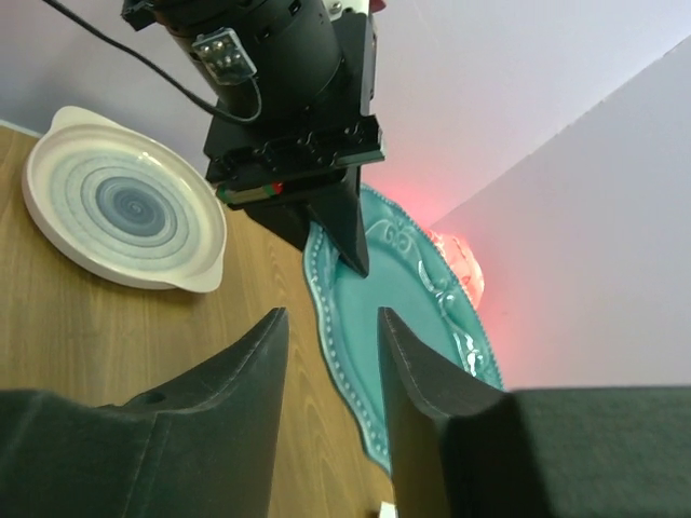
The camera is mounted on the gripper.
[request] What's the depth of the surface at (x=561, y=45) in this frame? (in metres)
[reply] I'd say 0.534 metres.
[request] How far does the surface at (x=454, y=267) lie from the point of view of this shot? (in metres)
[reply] Approximately 0.611 metres.
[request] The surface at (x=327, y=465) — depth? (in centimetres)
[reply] 42.7 centimetres or so.
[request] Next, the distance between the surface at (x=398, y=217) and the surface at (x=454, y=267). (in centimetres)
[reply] My estimate is 33.3 centimetres.
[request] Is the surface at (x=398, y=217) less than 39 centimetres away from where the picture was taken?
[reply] Yes.
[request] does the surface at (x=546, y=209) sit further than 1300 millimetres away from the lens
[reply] No.
